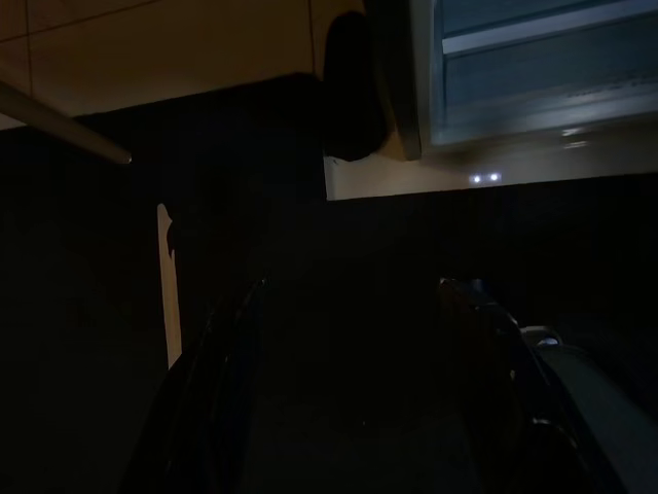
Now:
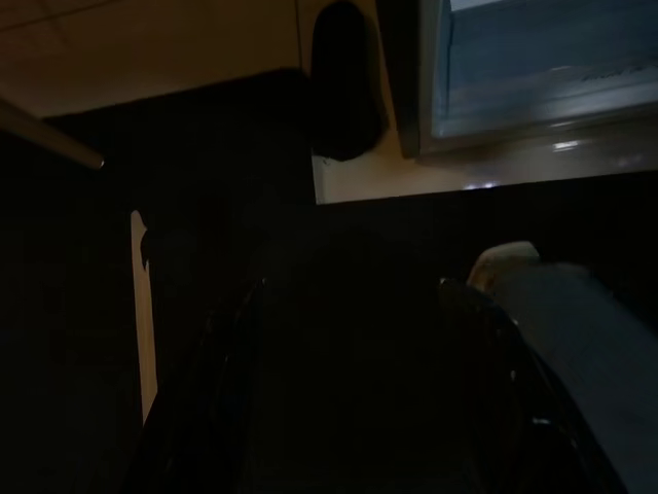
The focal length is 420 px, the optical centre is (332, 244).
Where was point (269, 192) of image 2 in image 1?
[284, 189]
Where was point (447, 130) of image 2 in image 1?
[446, 136]
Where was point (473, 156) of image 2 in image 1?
[471, 158]
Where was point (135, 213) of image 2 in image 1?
[161, 206]
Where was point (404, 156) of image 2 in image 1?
[407, 158]
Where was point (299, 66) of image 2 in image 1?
[313, 71]
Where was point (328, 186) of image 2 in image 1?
[338, 184]
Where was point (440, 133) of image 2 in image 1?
[439, 139]
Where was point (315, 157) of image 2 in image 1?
[326, 158]
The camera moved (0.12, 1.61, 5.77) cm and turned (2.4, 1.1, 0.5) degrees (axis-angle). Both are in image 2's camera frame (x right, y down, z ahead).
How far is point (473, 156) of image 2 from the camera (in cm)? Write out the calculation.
In image 1: (471, 158)
Lens distortion: small
Without the rotation = (471, 158) rotated by (-2.4, -1.1, -0.5) degrees = (460, 175)
Parallax in y = 175 − 156 = 19 px
Pixels from centre = 175 − 244 = -69 px
Depth = (focal length × move down − pixels from centre × move ahead) / parallax = (420 × 1.61 − (-69) × 5.77) / 19 = (676.2 − (-398.13)) / 19 = 1074.33 / 19 = 56.5 cm
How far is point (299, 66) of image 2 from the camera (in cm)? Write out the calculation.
In image 1: (313, 71)
Lens distortion: small
Without the rotation = (313, 71) rotated by (-2.4, -1.1, -0.5) degrees = (304, 91)
Parallax in y = 91 − 66 = 25 px
Pixels from centre = 91 − 244 = -153 px
Depth = (focal length × move down − pixels from centre × move ahead) / parallax = (420 × 1.61 − (-153) × 5.77) / 25 = (676.2 − (-882.81)) / 25 = 1559.01 / 25 = 62.4 cm
